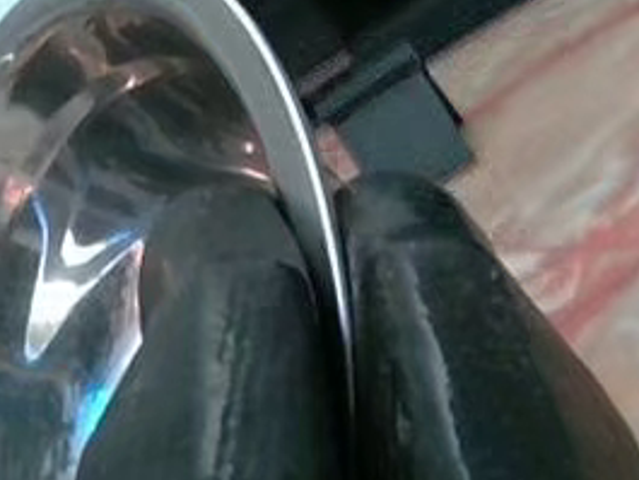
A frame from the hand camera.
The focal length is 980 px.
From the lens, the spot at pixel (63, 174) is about 17 cm away.
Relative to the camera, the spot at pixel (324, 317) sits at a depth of 8 cm.
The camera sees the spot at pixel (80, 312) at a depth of 18 cm.
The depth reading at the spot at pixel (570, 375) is 7 cm.
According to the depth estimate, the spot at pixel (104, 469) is 7 cm from the camera.
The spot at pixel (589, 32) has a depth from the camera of 64 cm.
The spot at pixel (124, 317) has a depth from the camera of 18 cm.
